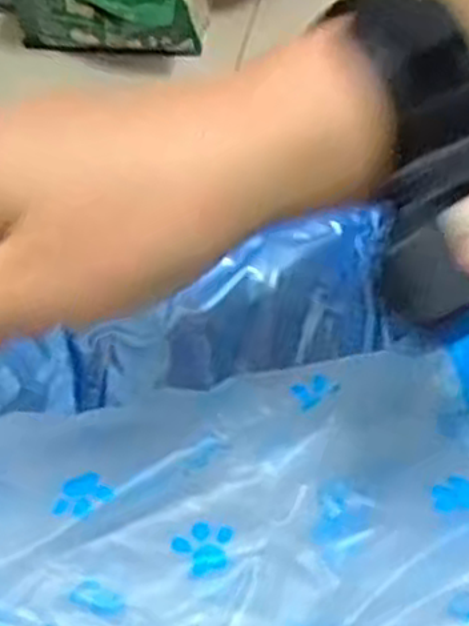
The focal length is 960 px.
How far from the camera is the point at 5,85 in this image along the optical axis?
3.380 ft

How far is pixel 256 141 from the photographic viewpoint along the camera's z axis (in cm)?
24.5

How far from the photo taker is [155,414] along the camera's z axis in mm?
342

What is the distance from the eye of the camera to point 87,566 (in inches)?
12.52

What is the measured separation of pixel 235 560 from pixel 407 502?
6.3 cm

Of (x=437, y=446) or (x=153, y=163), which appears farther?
(x=437, y=446)

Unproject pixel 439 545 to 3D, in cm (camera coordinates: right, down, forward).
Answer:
(6.8, 7.8, 32.4)

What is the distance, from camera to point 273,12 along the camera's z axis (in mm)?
1090

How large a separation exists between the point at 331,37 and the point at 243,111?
0.031 m

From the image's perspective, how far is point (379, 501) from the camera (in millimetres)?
337

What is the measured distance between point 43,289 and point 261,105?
0.074m

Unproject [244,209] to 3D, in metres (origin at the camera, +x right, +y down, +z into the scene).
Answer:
(0.003, -0.027, 0.249)

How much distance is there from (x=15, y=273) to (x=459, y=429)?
0.611 ft

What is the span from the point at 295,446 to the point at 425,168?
128 mm

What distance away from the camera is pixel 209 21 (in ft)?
3.417

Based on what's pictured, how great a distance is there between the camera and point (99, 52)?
102.5cm

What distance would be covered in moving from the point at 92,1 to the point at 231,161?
78.8cm

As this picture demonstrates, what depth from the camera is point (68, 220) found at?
242 millimetres

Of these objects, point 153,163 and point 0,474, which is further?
point 0,474

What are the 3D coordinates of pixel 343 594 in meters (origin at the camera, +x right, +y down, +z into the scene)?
(0.036, 0.092, 0.316)
